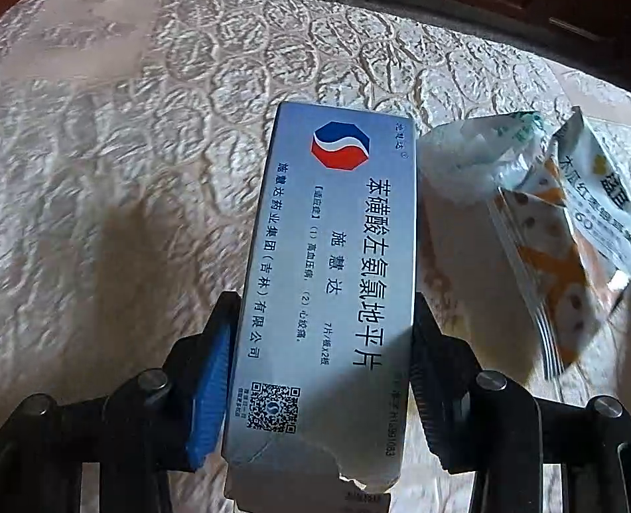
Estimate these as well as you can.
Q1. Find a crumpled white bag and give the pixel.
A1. (473, 158)

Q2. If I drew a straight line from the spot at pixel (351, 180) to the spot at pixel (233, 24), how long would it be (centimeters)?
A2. 16.1 cm

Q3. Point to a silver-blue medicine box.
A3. (334, 278)

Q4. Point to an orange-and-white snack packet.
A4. (559, 251)

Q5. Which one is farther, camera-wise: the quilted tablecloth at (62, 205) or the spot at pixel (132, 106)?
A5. the spot at pixel (132, 106)

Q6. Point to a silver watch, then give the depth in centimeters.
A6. not in this picture

